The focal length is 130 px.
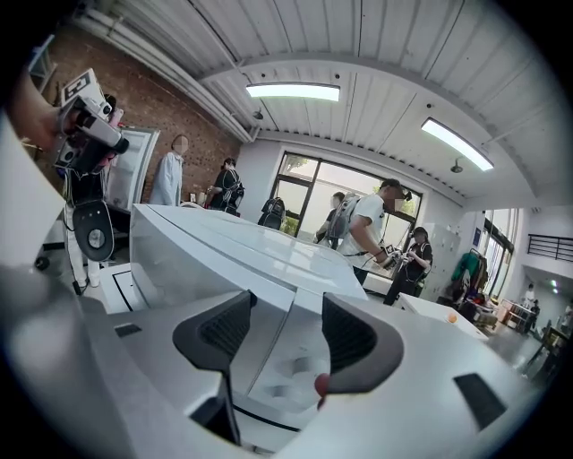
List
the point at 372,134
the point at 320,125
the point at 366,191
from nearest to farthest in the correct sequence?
the point at 372,134 → the point at 320,125 → the point at 366,191

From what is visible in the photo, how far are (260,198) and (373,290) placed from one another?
357.0 centimetres

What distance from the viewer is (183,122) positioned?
163.8 centimetres

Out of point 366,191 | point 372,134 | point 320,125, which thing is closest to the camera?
point 372,134

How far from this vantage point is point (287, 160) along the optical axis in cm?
328.9

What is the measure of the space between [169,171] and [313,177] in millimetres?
2854

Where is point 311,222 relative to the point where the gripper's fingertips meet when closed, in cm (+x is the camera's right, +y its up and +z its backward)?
(59.8, 17.0, -312.1)

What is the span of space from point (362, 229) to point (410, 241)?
10.046 feet

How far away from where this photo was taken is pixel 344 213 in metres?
1.038

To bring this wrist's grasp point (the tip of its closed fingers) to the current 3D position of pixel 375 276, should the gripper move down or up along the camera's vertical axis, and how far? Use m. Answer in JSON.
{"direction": "down", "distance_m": 1.126}

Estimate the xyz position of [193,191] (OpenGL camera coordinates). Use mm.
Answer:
(-1956, 763, -2467)

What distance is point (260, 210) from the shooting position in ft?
10.788

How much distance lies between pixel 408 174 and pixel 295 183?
2.644 metres

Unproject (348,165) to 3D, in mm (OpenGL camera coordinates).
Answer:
(1483, 1489, -2896)

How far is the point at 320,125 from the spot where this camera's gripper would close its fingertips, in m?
3.070

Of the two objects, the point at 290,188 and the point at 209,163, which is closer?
the point at 209,163

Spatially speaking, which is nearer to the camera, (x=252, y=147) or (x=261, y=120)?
(x=261, y=120)

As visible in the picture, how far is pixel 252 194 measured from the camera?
331.6cm

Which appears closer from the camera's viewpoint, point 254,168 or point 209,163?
point 209,163

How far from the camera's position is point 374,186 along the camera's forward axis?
9.178 ft

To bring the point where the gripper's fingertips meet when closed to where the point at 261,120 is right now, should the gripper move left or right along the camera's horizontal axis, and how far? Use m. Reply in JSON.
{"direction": "left", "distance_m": 0.566}

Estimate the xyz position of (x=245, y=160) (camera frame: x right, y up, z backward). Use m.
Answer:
(-1.091, 1.802, -3.296)

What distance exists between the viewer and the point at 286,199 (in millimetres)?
3346

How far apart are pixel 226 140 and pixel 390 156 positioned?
12.164 ft

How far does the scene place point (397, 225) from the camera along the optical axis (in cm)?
271.2

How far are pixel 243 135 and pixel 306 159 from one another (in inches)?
63.79

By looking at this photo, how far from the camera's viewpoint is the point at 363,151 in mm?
2438
